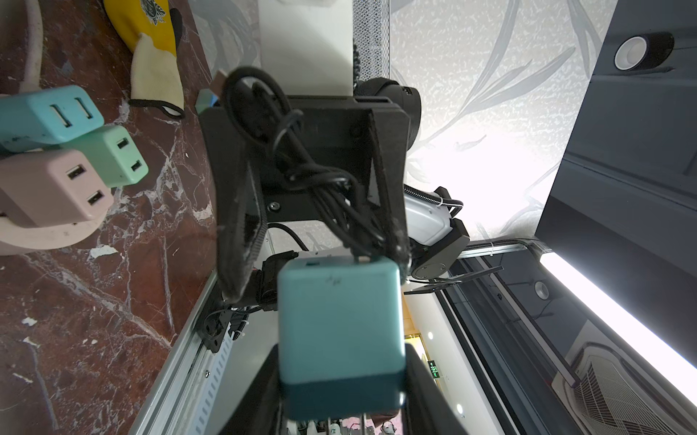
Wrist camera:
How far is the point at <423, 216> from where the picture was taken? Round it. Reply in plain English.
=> In camera coordinates, the point at <423, 216> has a depth of 33 centimeters.
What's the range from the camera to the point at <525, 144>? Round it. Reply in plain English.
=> The distance from the camera to the point at <525, 144> is 71 centimeters.
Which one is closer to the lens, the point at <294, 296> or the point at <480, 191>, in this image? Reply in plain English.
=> The nearer to the camera, of the point at <294, 296> and the point at <480, 191>, is the point at <294, 296>.
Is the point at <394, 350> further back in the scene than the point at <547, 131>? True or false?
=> false
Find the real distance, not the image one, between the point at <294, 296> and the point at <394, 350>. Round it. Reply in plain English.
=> As the crow flies, the point at <294, 296> to the point at <394, 350> is 3 centimeters.
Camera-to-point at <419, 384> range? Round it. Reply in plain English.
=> The point at <419, 384> appears at a camera distance of 7 centimeters.
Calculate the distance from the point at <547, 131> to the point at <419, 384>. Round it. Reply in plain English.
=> The vector from the point at <547, 131> to the point at <419, 384> has a length of 88 centimeters.
